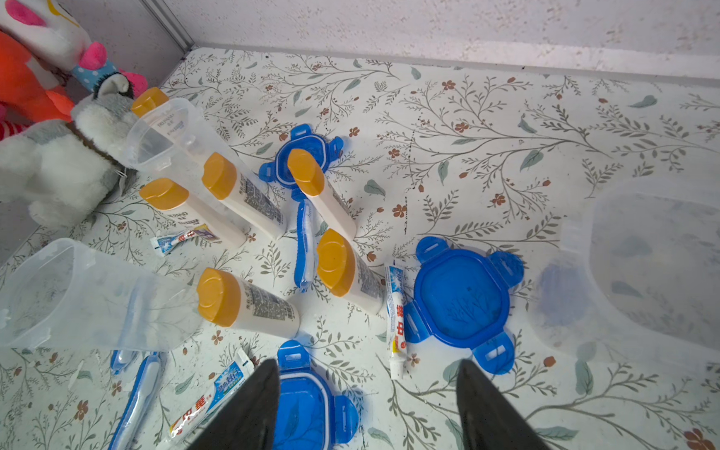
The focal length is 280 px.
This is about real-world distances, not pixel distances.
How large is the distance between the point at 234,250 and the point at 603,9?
0.53 m

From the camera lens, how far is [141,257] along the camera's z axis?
1.363 ft

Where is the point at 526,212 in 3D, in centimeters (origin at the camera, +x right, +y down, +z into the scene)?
(17.4, -1.2, 28.6)

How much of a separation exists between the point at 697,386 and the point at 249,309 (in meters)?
0.34

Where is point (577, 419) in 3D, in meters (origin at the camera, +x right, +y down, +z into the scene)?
(0.168, 0.140, 0.211)

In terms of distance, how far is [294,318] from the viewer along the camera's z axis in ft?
0.97

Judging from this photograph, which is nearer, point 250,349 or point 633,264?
point 633,264

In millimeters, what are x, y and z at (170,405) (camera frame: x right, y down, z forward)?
(-204, 181, 309)

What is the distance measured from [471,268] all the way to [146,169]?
1.067 ft

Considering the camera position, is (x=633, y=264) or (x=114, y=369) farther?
(x=114, y=369)

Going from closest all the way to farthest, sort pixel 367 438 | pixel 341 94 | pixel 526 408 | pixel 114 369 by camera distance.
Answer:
pixel 526 408, pixel 367 438, pixel 114 369, pixel 341 94

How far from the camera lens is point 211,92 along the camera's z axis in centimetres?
55.3

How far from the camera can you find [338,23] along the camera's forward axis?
0.48 metres

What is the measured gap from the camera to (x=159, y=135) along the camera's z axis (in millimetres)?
298

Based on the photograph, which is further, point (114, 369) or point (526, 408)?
point (114, 369)

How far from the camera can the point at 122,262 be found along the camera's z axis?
0.892 feet

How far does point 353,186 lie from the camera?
1.188 ft

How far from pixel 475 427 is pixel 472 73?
417 mm

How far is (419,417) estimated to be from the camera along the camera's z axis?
0.24m

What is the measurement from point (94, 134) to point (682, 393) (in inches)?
28.46

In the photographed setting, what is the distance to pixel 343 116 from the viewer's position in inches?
16.61

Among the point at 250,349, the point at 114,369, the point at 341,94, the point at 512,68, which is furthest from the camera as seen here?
the point at 341,94

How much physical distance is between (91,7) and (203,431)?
0.83 m
